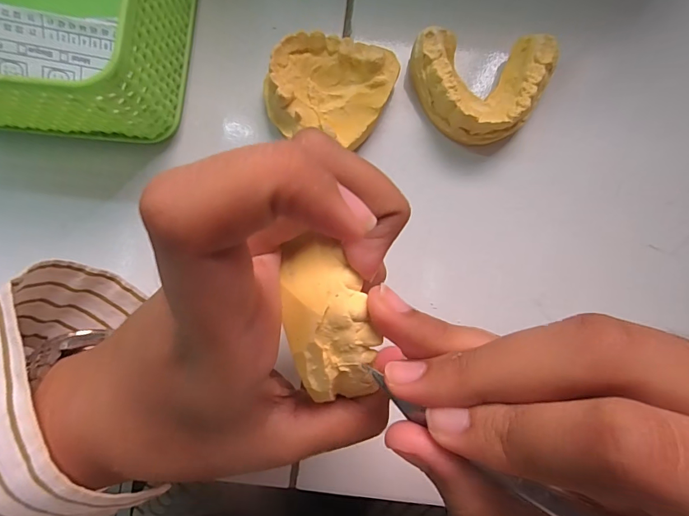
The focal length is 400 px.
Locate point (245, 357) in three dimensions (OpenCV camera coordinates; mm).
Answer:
(-23, 23, 91)

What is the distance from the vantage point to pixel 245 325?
87 millimetres

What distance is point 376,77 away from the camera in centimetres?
20.2

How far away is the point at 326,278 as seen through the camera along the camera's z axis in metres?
0.110

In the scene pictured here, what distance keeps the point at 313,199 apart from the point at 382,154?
0.152m

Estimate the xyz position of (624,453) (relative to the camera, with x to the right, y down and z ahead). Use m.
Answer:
(0.045, 0.032, 0.065)

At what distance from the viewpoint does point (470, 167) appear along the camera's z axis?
0.697 ft

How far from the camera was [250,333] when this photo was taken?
0.089 m

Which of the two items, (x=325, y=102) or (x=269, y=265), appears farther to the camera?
(x=325, y=102)

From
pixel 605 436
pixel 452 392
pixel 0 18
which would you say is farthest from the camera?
pixel 0 18

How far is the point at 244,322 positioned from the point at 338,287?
1.22 inches

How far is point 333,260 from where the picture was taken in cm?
11.2

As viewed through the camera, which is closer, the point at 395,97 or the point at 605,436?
the point at 605,436

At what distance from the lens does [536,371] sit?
0.085 meters

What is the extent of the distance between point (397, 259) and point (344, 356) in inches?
4.06

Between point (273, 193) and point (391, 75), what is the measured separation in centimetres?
16.3

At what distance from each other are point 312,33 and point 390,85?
4.6 centimetres

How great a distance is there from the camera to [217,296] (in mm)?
77

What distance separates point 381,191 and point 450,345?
0.044 meters

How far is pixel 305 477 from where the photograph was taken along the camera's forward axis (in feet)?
0.676

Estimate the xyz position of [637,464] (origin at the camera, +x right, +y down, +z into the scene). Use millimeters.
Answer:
(47, 33, 64)

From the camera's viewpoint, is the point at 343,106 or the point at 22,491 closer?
the point at 22,491

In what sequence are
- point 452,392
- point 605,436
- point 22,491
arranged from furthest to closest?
1. point 22,491
2. point 452,392
3. point 605,436
